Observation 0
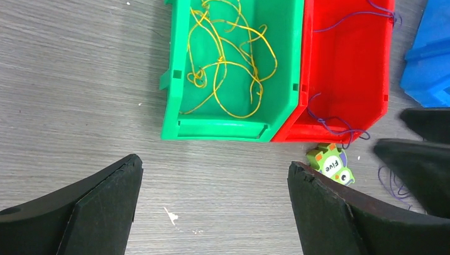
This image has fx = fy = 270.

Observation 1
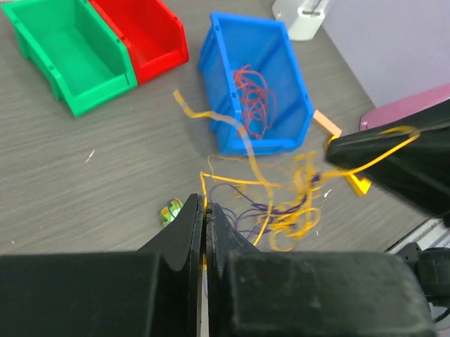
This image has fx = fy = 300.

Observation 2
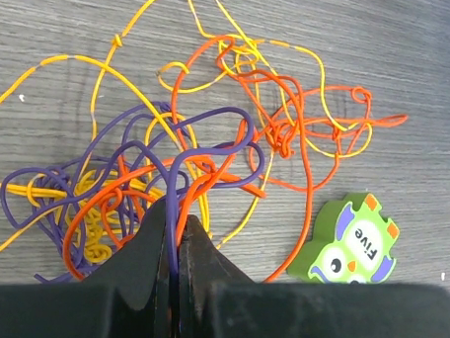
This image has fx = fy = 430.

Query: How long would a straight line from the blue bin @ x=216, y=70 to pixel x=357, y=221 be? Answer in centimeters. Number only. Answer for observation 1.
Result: 40.5
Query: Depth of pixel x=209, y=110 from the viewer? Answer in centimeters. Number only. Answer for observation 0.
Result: 30.8
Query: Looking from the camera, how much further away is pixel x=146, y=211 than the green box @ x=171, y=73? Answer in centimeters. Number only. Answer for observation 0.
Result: 6.9
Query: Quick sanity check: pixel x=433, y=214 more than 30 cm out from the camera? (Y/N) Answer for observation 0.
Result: N.
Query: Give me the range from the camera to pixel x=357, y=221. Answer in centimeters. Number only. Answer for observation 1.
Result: 62.0
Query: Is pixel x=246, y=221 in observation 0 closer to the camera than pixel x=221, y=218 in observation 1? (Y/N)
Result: N.
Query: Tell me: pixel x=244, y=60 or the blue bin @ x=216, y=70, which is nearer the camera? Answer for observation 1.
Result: blue bin @ x=216, y=70
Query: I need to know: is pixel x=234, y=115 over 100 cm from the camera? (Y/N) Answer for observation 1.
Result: N.
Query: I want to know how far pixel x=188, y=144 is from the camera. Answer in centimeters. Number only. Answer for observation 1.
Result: 54.3
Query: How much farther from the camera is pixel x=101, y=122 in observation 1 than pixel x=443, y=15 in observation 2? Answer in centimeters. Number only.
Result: 13.9
